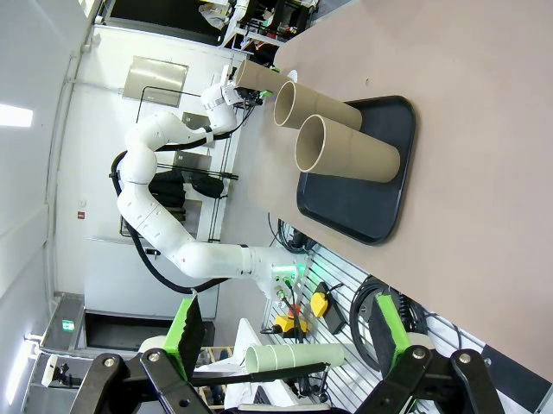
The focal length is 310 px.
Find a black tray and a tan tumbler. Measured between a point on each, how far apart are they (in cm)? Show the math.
Black tray: pixel (359, 209), depth ≈ 57.1 cm
Tan tumbler: pixel (331, 148), depth ≈ 41.3 cm
Gap in the image plane ≈ 11.3 cm
Depth gap = 57.1 − 41.3 = 15.8 cm
Total distance = √(gap in the image plane² + depth gap²) = √(11.3² + 15.8²) = 19.4 cm
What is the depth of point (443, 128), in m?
0.407
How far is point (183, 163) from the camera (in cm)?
412.8
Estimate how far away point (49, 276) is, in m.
3.548
